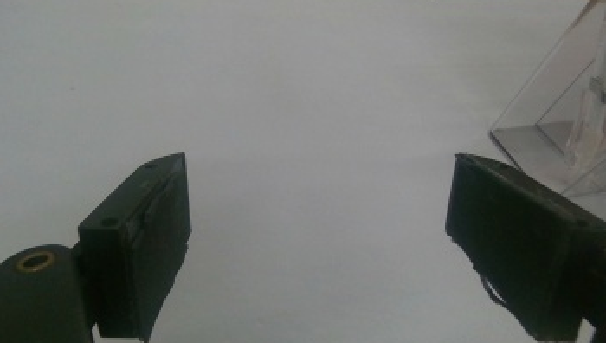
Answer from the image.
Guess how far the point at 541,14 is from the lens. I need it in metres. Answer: 0.408
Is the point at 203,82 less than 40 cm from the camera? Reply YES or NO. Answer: YES
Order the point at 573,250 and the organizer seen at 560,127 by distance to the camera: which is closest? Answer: point at 573,250
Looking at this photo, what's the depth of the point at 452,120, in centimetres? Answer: 26.0
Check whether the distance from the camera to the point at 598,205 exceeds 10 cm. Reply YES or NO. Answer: YES
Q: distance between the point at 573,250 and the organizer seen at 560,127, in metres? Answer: 0.193
